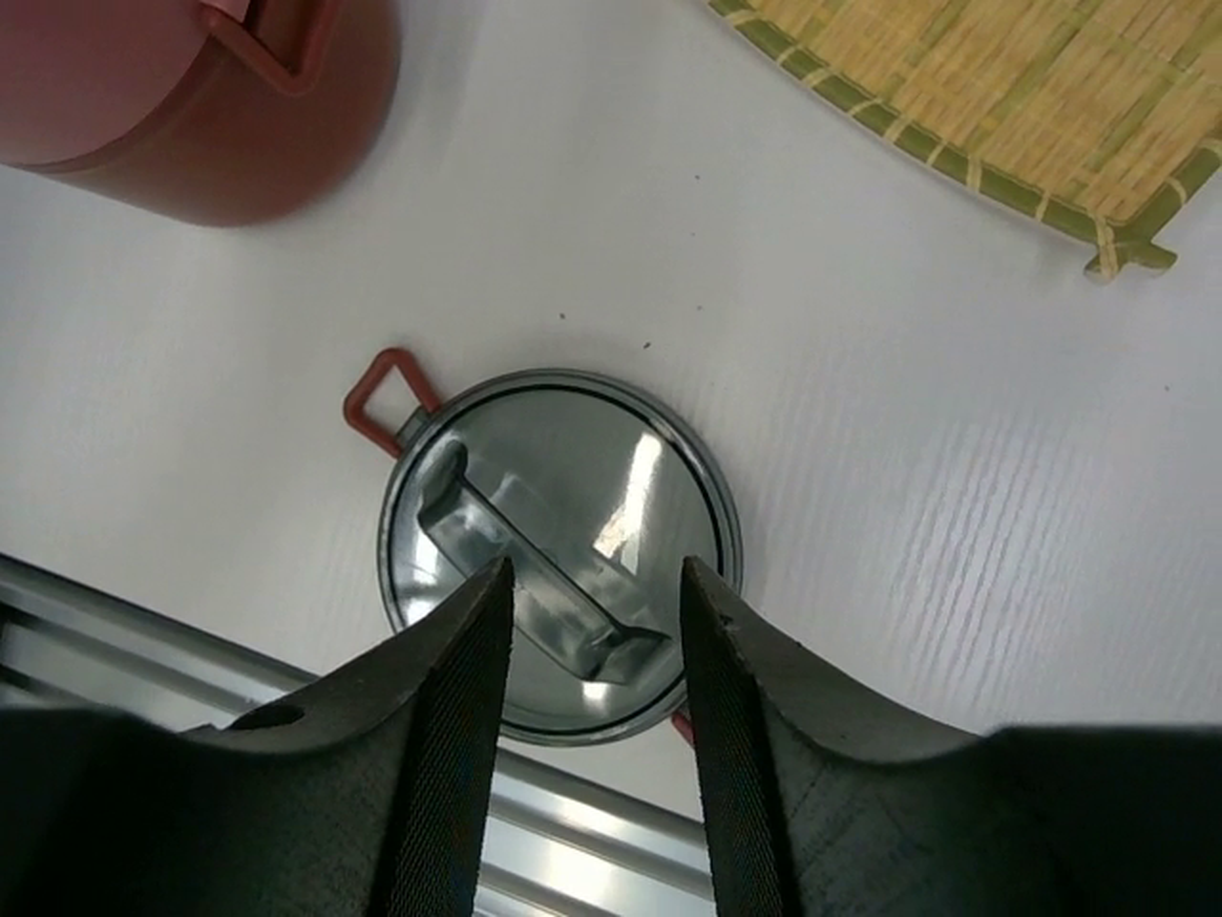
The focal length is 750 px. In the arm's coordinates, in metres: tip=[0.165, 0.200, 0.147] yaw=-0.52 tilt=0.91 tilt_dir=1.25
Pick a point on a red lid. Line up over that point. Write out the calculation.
Red lid: pixel (86, 65)
Where the gripper would land: (684, 523)
Error right in the image ~ -0.141 m
Error up in the image ~ 0.124 m
Image right, in the arm's axes = (cos(yaw), sin(yaw)) = (cos(-0.52), sin(-0.52)) = (0.868, -0.497)
Image up, in the arm's axes = (-sin(yaw), cos(yaw)) = (0.497, 0.868)
Move = error right * image right + error up * image up = -0.141 * (0.868, -0.497) + 0.124 * (0.497, 0.868) = (-0.061, 0.178) m
Goal = tip + move = (0.165, 0.200) + (-0.061, 0.178) = (0.104, 0.378) m
Length of the move = sqrt((-0.061)**2 + 0.178**2) = 0.188 m
Lined up to begin with (within 0.02 m)? 0.188 >= 0.02, so no
